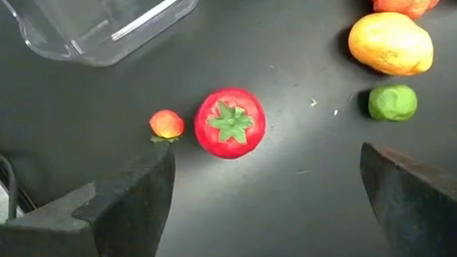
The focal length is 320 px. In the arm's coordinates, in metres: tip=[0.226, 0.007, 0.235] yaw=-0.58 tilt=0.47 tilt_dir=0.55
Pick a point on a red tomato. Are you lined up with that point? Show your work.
Red tomato: pixel (230, 124)
Spot straight below the gripper: (209, 136)
Offset right in the picture ≈ 0.018 m
Offset up in the picture ≈ 0.011 m
Picture right, in the arm's axes = (cos(yaw), sin(yaw)) = (cos(-0.58), sin(-0.58)) = (0.836, -0.548)
Picture up, in the arm's axes = (-sin(yaw), cos(yaw)) = (0.548, 0.836)
Move = offset right · picture right + offset up · picture up = 0.018 · (0.836, -0.548) + 0.011 · (0.548, 0.836) = (0.021, -0.001) m
Target = tip + move = (0.226, 0.007) + (0.021, -0.001) = (0.247, 0.006) m
Length of the move = √(0.021² + (-0.001)²) = 0.021 m
Lined up (within 0.02 m)? 0.021 ≥ 0.02, so no
